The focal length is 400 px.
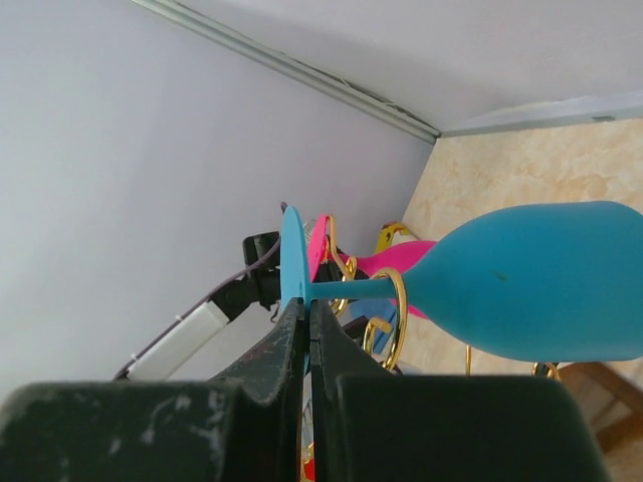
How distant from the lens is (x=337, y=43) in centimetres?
66.0

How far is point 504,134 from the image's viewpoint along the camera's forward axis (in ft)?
2.080

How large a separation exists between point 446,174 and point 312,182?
0.977 ft

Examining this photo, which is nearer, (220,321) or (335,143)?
(220,321)

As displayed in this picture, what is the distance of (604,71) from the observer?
0.427 m

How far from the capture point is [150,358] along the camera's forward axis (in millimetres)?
647

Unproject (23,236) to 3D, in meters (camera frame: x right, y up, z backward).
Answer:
(-0.628, 0.017, -0.820)

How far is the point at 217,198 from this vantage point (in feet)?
2.877

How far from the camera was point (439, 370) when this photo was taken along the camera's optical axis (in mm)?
580

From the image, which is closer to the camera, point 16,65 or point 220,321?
point 220,321

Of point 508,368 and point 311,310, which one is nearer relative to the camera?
point 311,310

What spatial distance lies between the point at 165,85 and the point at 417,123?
0.552 m

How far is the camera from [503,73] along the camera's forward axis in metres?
0.530

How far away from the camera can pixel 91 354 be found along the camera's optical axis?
902 mm

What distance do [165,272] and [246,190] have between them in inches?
10.34

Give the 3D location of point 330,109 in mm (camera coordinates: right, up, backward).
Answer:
(19, 300, -877)

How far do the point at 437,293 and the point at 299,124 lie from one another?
0.769 m

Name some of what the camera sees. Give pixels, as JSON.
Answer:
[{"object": "blue wine glass", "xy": [532, 280]}]
